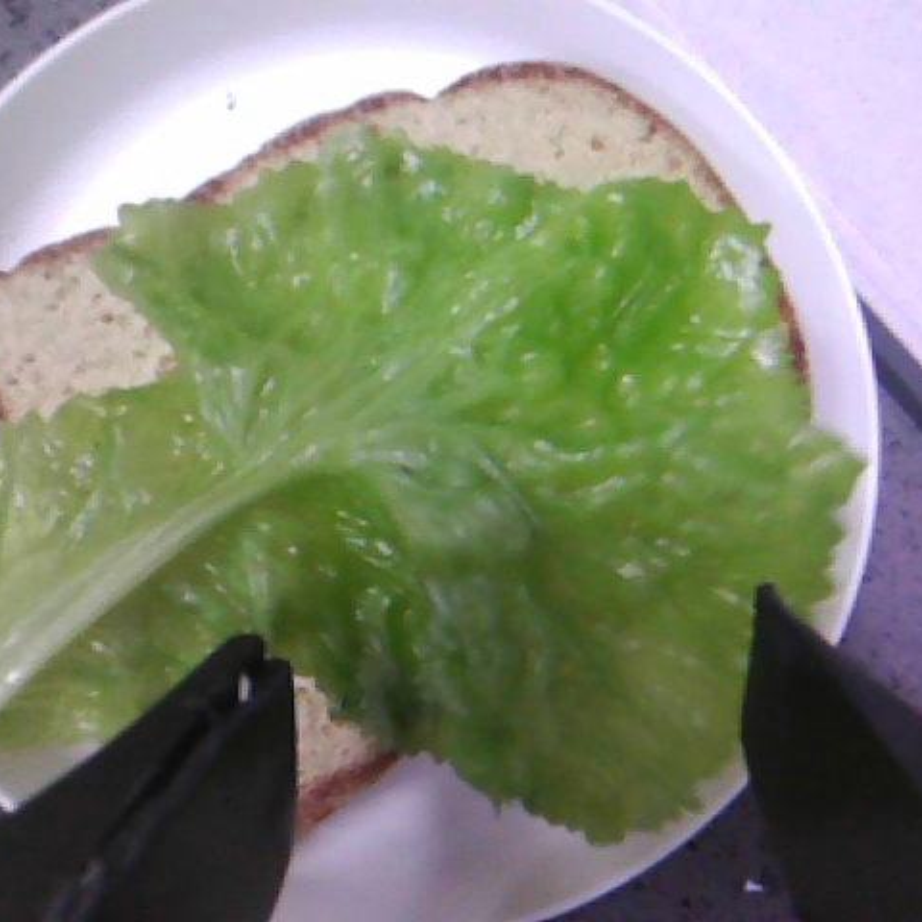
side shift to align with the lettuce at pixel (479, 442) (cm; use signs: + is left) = 0.6
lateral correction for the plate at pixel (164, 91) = left
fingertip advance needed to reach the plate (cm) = 10.7
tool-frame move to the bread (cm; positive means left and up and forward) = (8.5, 2.9, 6.7)
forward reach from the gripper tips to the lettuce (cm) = 4.5
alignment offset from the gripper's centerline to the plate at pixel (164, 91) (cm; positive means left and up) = (7.1, 6.9)
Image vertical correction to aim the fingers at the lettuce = up
